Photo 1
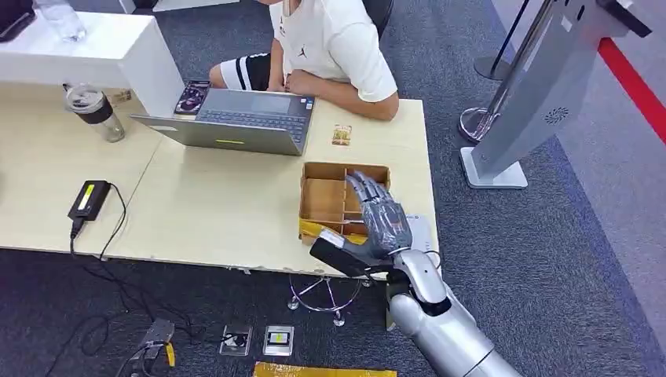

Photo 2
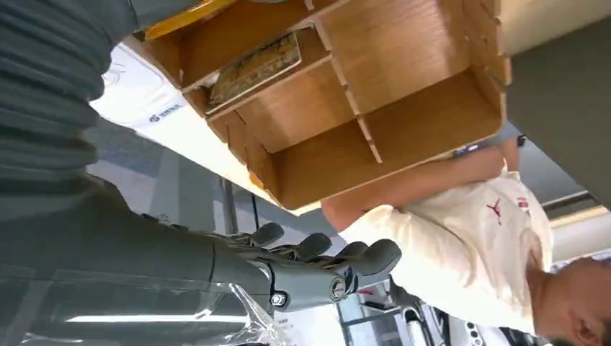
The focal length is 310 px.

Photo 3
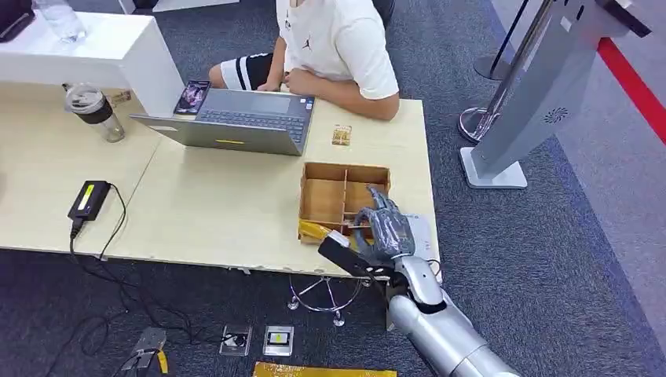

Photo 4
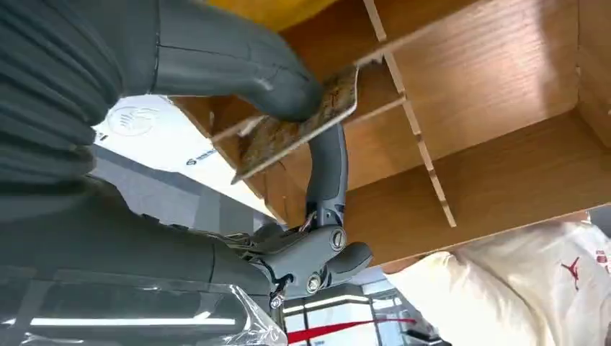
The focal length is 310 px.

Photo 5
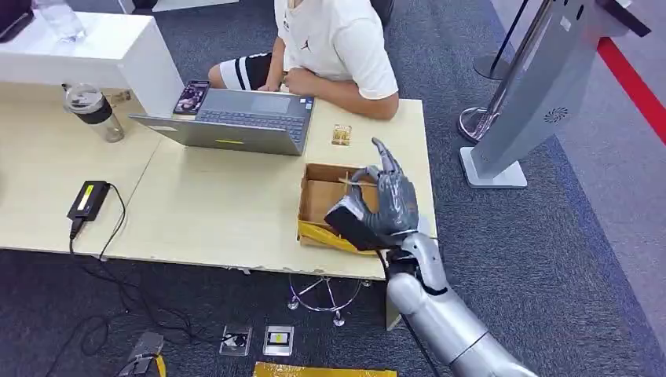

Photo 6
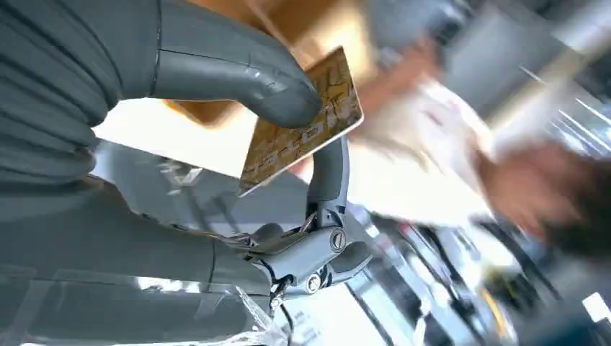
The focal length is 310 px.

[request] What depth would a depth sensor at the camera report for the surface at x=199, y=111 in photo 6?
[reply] 273 millimeters or so.
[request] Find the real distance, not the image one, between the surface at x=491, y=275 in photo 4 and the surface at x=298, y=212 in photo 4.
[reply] ~409 millimeters
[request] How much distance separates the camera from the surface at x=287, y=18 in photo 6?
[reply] Around 286 millimeters.
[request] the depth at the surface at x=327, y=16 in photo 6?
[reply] That's 270 millimeters.
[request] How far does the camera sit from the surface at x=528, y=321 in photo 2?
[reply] 561 millimeters, roughly.
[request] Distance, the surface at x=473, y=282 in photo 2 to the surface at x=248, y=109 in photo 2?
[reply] ~518 millimeters
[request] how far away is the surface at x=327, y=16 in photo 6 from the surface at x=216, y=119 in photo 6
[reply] I'd say 132 millimeters.
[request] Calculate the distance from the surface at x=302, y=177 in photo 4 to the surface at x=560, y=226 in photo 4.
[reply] roughly 501 millimeters
